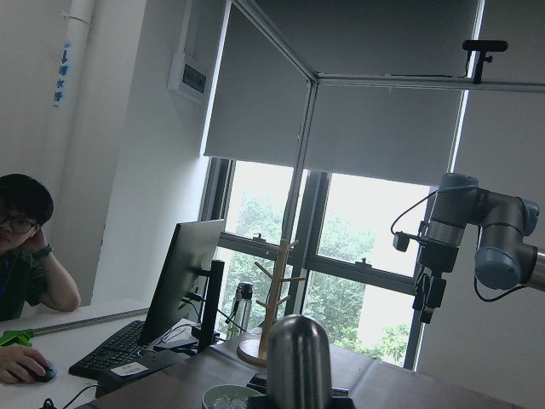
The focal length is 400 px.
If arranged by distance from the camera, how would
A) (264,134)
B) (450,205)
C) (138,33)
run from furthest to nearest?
(264,134), (138,33), (450,205)

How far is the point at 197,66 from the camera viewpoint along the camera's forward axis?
2.74 meters

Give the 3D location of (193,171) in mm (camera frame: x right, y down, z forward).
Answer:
(-595, -264, 2974)

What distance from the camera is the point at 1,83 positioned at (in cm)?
221.8

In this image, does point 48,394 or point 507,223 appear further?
point 48,394

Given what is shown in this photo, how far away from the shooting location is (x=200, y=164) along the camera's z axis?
3041 mm

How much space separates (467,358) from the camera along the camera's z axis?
215.8cm

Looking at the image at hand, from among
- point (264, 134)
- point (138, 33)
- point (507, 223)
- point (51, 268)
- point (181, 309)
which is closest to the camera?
point (507, 223)

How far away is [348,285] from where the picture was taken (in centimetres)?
281.4

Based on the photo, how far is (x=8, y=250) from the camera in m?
1.26

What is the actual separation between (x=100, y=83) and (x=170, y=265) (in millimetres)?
1797

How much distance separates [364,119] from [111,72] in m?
1.57

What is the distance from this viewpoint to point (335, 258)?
9.394ft

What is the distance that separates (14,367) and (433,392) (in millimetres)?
1097

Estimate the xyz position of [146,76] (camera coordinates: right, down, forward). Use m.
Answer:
(-0.759, -0.786, 2.385)

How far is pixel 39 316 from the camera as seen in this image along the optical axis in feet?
4.49

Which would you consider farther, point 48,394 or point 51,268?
point 51,268

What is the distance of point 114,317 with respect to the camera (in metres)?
1.50

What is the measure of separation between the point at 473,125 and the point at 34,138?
2582mm

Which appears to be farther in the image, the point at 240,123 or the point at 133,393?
the point at 240,123

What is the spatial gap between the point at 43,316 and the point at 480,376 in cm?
212.9

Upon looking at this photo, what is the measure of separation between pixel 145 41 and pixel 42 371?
195.1 centimetres

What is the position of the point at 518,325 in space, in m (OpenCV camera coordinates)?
(1.290, 0.627, 2.077)
